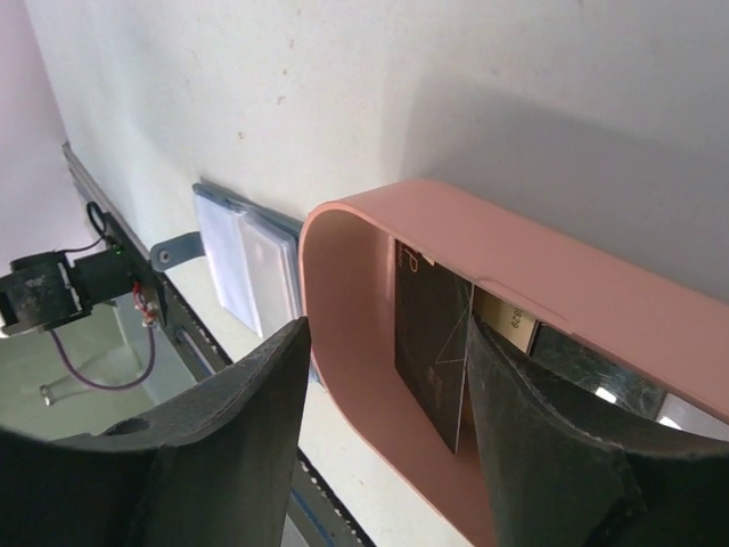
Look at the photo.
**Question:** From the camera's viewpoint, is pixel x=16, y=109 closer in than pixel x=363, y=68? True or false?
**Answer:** False.

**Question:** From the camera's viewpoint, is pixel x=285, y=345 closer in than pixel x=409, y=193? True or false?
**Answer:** True.

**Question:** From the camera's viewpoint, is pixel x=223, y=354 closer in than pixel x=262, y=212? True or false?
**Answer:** False.

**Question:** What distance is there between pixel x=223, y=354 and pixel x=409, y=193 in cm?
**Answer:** I'd say 38.4 centimeters.

